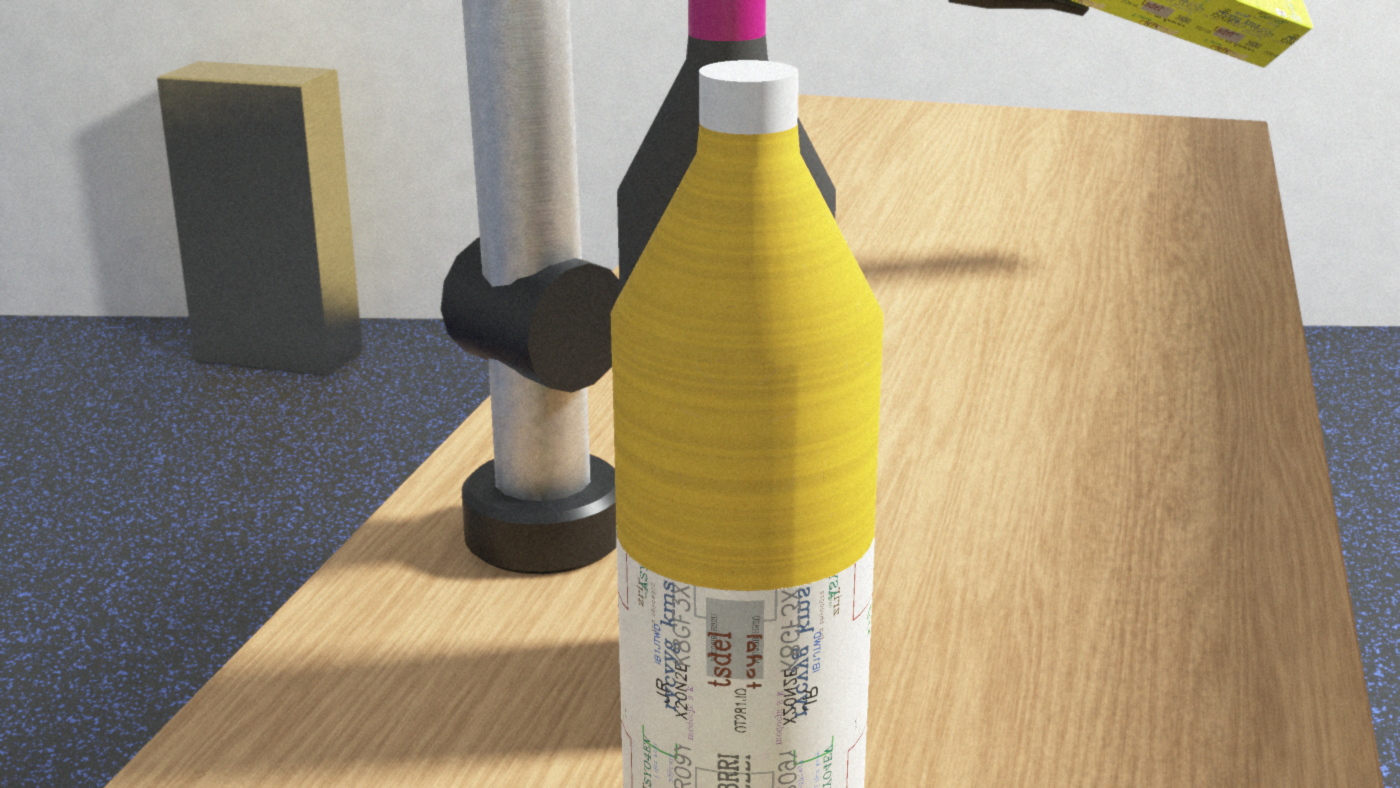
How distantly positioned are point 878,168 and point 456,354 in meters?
2.193

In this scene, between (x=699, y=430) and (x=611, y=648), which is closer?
(x=699, y=430)

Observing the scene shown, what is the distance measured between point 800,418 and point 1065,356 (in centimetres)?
65.5

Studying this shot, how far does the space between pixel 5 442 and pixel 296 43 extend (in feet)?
3.444

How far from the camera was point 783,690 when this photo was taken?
540 millimetres

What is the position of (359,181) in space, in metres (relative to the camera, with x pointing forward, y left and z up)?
(3.713, 0.765, 0.477)

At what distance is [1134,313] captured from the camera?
1196 mm

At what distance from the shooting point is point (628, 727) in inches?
22.69

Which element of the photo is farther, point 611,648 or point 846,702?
point 611,648

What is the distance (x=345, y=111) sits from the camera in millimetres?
3651

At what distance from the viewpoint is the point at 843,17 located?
3535 mm

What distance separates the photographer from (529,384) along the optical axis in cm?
82.2

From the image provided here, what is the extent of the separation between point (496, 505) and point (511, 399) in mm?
57

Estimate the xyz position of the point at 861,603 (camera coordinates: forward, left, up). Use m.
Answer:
(0.551, -0.054, -0.070)

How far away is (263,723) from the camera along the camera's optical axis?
2.385 feet

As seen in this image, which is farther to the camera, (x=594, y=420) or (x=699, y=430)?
(x=594, y=420)

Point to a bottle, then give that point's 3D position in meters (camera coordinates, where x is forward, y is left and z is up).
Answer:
(745, 465), at (0.506, -0.014, -0.022)

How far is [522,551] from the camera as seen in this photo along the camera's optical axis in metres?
0.839
